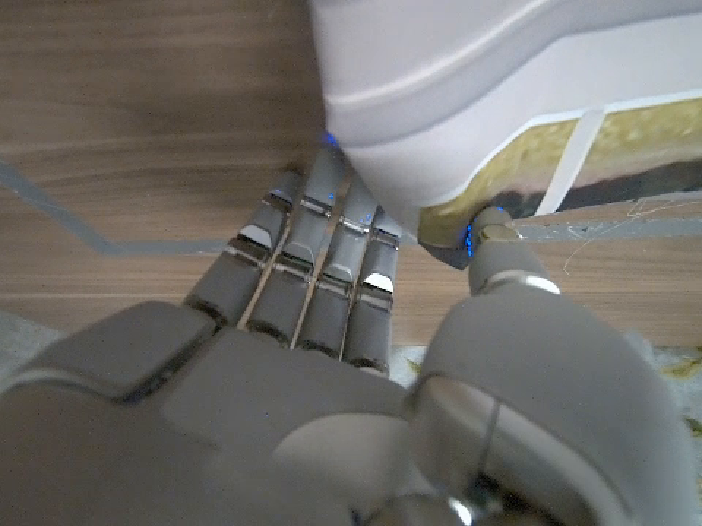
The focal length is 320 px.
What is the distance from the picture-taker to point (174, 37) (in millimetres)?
121

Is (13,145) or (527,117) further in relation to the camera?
(13,145)

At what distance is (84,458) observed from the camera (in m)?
0.046

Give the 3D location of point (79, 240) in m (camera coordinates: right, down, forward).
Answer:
(-0.200, -0.015, 0.237)

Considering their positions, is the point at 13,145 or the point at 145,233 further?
the point at 145,233

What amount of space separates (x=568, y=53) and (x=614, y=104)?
0.030 m

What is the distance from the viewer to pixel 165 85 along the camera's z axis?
137 millimetres

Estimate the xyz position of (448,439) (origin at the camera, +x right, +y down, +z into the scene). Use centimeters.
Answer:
(1.6, 2.7, 5.3)

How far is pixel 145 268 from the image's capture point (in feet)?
0.885

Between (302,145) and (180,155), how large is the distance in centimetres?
6.4

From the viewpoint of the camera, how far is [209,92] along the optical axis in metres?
0.139

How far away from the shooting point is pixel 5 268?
0.275 meters

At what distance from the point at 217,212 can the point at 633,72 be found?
204mm

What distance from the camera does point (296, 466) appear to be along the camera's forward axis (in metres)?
0.055

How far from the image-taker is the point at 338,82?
10.4cm

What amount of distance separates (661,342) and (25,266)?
0.679 metres

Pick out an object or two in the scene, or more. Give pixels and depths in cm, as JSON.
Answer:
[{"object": "cloth", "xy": [486, 103], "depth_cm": 11.0}]

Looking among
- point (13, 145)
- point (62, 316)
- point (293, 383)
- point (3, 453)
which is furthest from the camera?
point (62, 316)
